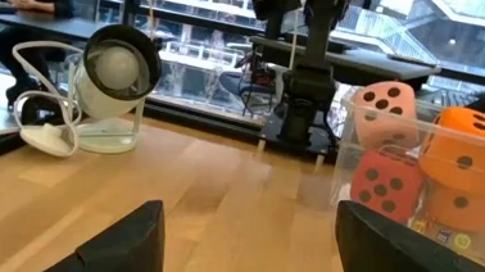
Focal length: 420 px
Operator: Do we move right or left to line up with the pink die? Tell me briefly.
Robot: Right, that's it.
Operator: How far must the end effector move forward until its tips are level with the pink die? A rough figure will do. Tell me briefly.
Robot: Approx. 365 mm.
